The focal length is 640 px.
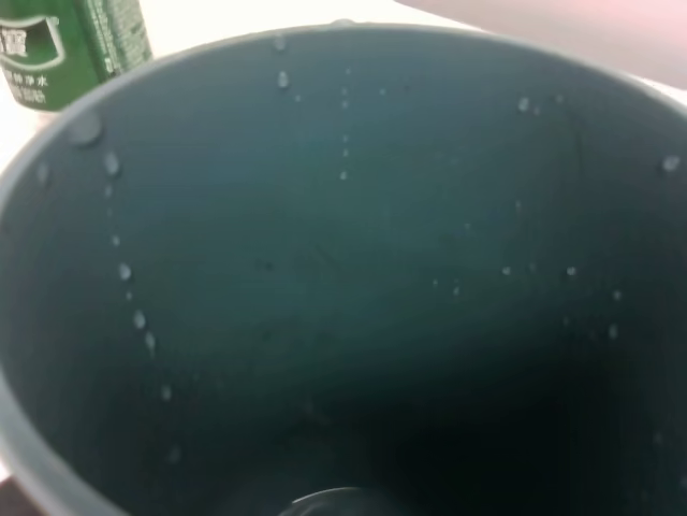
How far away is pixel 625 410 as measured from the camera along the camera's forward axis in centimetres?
10.7

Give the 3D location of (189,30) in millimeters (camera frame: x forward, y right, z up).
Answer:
(383, -89, 136)

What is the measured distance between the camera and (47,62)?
0.28 m

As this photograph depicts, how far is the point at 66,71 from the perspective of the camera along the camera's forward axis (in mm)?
279

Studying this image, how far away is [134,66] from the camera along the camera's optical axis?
0.971 ft

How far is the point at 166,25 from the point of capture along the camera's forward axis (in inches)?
15.39

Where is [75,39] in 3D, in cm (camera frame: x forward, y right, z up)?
(27.1, -11.0, 9.2)

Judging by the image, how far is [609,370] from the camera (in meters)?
0.11

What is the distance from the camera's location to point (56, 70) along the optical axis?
278 millimetres

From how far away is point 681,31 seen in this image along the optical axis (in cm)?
34.9

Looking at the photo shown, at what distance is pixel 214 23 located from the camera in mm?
390
